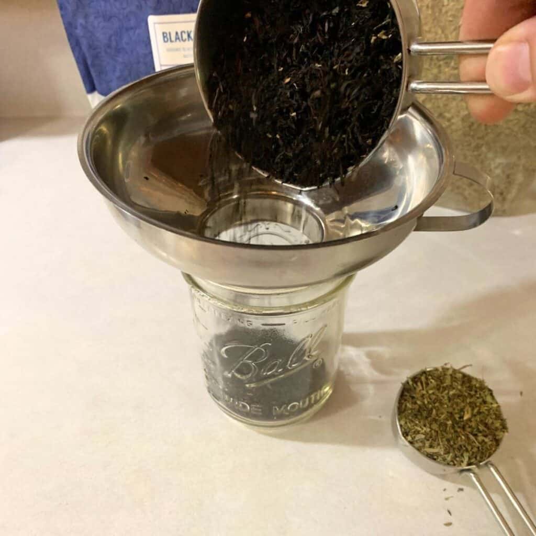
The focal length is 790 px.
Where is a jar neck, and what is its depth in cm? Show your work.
Pixel: (270, 293)
Endpoints: (188, 283), (345, 287)
Size in the image = √((345 - 188)² + (287 - 283)²) = 157 px
Real size ≈ 7.9 cm
Depth = focal length × real size / size in the image = 790 × 7.9 / 157 = 39.8 cm
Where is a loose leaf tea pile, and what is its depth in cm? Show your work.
Pixel: (450, 416)
Endpoints: (402, 388), (498, 445)
Size in the image = √((498 - 402)² + (445 - 388)²) = 112 px
Real size ≈ 5.9 cm
Depth = focal length × real size / size in the image = 790 × 5.9 / 112 = 41.6 cm
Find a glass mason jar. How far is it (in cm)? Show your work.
Pixel: (269, 348)
Endpoints: (200, 340), (337, 355)
Size in the image = √((337 - 200)² + (355 - 340)²) = 138 px
Real size ≈ 7.6 cm
Depth = focal length × real size / size in the image = 790 × 7.6 / 138 = 43.5 cm
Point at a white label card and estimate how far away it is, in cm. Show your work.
Pixel: (171, 40)
Endpoints: (169, 66), (174, 15)
Size in the image = √((174 - 169)² + (66 - 15)²) = 51 px
Real size ≈ 3.6 cm
Depth = focal length × real size / size in the image = 790 × 3.6 / 51 = 55.8 cm
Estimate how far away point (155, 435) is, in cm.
43.3
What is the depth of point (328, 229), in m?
0.44
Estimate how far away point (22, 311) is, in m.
0.49
